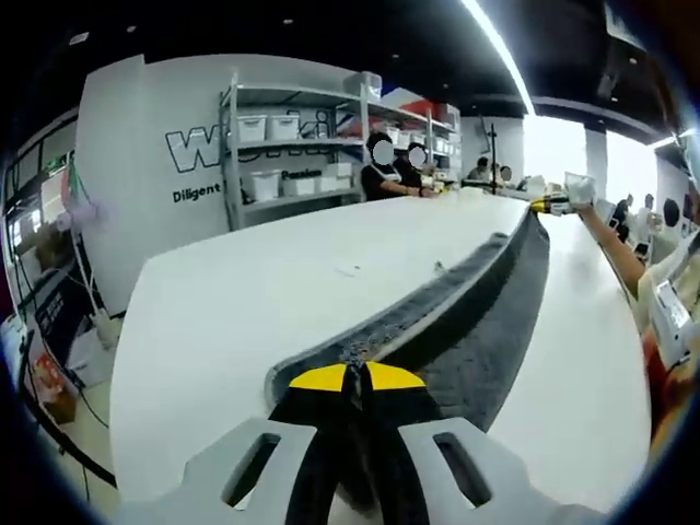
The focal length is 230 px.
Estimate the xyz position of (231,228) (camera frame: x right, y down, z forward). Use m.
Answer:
(-1.362, -0.385, 2.301)

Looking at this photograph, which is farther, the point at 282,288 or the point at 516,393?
the point at 282,288

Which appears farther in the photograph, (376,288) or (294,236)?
(294,236)

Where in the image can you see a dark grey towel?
[492, 317]

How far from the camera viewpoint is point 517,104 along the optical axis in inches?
135.86

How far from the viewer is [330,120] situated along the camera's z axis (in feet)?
9.082

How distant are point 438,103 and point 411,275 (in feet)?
18.840

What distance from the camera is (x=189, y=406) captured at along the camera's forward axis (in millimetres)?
160

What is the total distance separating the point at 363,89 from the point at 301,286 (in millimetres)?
2734

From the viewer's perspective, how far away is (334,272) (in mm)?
448

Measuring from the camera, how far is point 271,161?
242.4 centimetres

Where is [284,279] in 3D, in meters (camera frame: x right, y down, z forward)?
(-0.132, 0.032, 0.430)

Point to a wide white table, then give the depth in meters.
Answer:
(252,317), 0.316 meters

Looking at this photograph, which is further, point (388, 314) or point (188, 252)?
point (188, 252)

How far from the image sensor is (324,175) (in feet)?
8.556

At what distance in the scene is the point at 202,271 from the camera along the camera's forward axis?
48.2cm

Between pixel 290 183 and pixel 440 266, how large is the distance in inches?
85.99

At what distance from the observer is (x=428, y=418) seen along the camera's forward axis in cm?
6.6

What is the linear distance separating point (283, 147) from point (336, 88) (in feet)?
4.187
